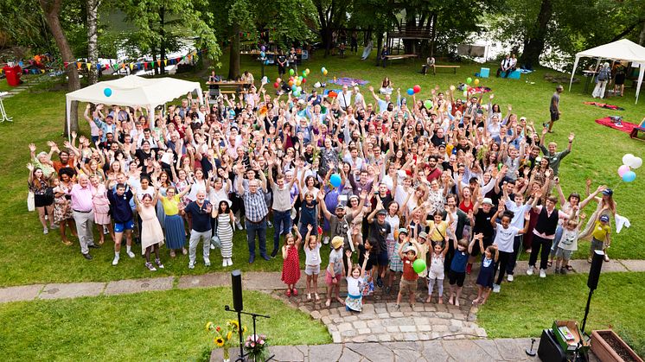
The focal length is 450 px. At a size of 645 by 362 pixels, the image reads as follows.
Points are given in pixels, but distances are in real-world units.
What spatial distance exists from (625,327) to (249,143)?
7685mm

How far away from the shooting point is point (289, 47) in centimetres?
2239

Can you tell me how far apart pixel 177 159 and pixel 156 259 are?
8.54 ft

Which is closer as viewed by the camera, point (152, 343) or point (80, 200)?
point (152, 343)

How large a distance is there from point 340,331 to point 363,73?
18378mm

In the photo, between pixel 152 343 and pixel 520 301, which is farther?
pixel 520 301

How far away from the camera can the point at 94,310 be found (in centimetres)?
691

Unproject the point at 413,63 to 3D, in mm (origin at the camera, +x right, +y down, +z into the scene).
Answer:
(5203, -6708, 25828)

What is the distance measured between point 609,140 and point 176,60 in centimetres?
1712

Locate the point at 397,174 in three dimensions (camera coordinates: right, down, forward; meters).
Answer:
(1.36, -0.13, 8.26)

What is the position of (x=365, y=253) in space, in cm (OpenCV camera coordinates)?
(67, 114, 708)

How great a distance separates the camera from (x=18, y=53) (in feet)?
75.5

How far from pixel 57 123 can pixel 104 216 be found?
9.77m

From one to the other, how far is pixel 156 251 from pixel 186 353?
102 inches

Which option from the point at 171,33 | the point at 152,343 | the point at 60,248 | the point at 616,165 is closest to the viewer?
the point at 152,343

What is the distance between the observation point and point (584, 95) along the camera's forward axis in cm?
2064

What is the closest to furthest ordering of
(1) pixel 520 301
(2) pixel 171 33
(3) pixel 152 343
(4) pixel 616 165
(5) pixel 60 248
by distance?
(3) pixel 152 343 → (1) pixel 520 301 → (5) pixel 60 248 → (4) pixel 616 165 → (2) pixel 171 33

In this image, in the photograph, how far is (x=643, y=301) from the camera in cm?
734

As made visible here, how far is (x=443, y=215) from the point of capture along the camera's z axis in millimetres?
7746

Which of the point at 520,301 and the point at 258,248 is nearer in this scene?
the point at 520,301

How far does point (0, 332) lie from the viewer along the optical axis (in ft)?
21.0

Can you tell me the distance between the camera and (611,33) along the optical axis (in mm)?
25078

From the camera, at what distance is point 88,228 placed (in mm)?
8484
